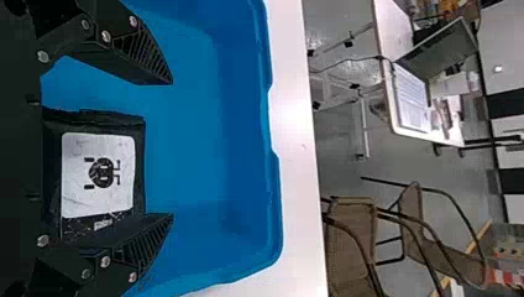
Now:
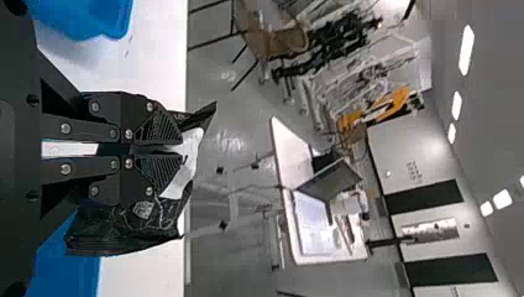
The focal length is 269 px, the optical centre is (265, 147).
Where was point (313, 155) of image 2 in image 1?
[414, 28]
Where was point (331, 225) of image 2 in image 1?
[430, 107]
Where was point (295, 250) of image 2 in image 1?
[394, 121]
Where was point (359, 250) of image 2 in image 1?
[455, 136]
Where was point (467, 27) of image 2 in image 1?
out of view
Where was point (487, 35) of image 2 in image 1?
out of view
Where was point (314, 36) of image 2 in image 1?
out of view
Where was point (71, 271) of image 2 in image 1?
[250, 63]
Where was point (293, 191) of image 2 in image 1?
[393, 62]
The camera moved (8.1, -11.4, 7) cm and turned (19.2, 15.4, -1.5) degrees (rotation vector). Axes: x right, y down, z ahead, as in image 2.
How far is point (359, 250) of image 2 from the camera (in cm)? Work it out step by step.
Same point in image 1: (455, 136)
Lens distortion: small
With the camera's turn undone = (455, 136) rotated by (-19.2, -15.4, 1.5) degrees = (366, 228)
Shift in y = 228 - 250 = -22 px
Pixels from centre = 228 - 147 = 81 px
Depth = (focal length * move down - pixels from centre * move ahead) / shift = (269 * (-11.4) - 81 * 7) / (-22) = (-3066.6 - 567) / (-22) = -3633.6 / (-22) = 165.2 cm
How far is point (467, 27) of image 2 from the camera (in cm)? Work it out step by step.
Same point in image 1: out of view, so can't triangulate
Depth by eye ~ 429.4 cm
